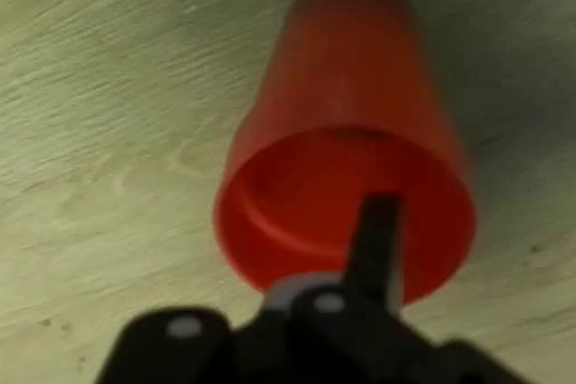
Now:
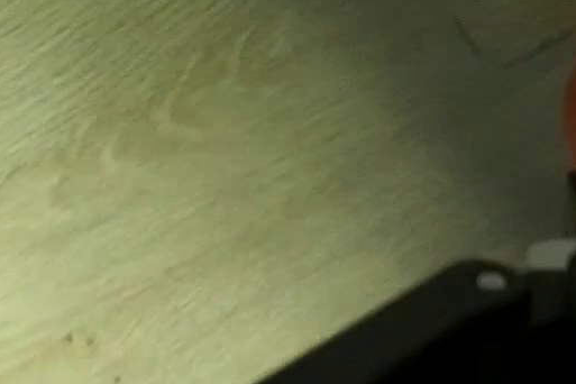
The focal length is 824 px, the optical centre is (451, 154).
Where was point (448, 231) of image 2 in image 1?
hidden
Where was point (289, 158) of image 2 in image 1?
hidden
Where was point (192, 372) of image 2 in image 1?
hidden
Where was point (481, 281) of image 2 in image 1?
on the gripper
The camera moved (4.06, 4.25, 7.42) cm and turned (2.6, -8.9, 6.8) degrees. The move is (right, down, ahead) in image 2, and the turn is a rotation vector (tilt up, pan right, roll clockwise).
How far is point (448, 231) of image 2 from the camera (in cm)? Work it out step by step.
Match in image 1: hidden, so can't triangulate
Estimated depth: about 32.7 cm
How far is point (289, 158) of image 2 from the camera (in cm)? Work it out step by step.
Match in image 1: hidden, so can't triangulate
Estimated depth: about 30.4 cm
